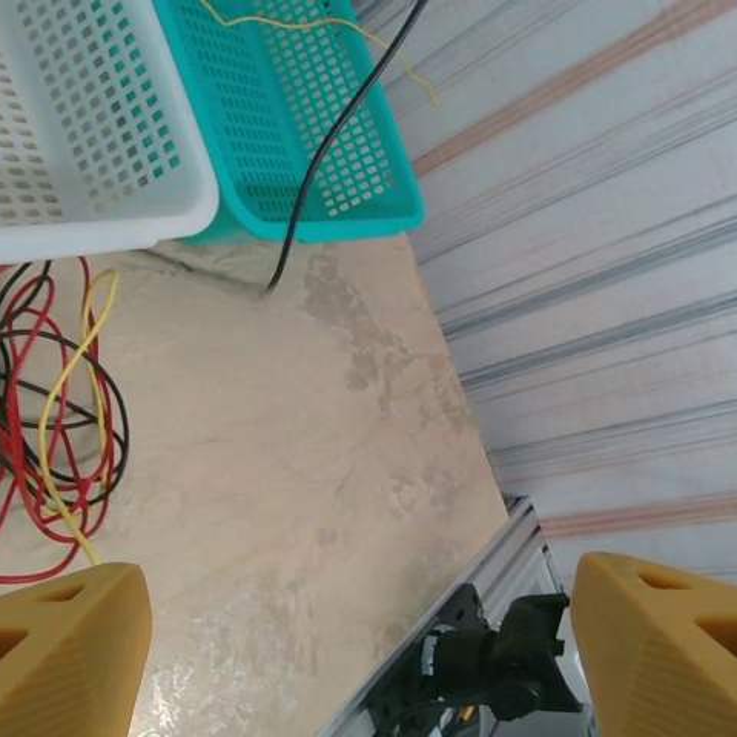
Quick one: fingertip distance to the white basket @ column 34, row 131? About 16.7 inches
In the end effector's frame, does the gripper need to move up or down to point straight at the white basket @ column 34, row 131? Up
